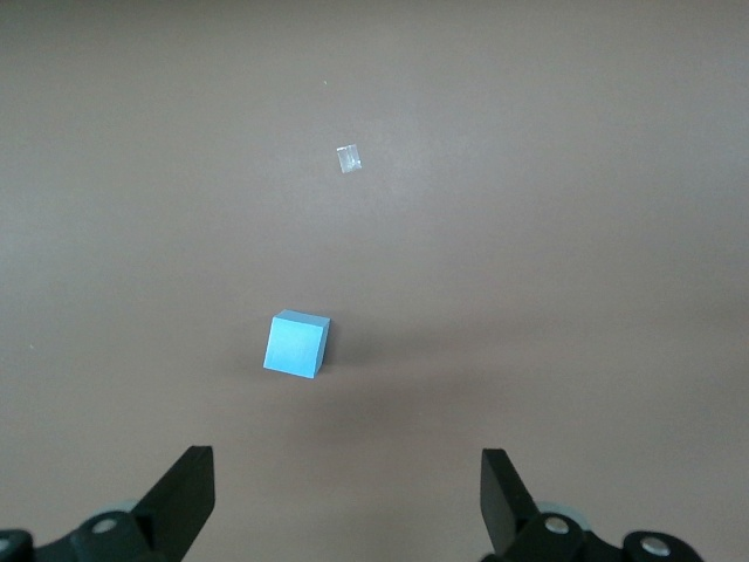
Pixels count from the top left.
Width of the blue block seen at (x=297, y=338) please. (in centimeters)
6.3 centimeters

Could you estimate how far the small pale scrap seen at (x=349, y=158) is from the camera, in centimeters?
54.3 centimeters

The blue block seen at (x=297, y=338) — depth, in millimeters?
519 millimeters

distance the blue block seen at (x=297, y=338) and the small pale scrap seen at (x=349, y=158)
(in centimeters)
22.2 centimeters

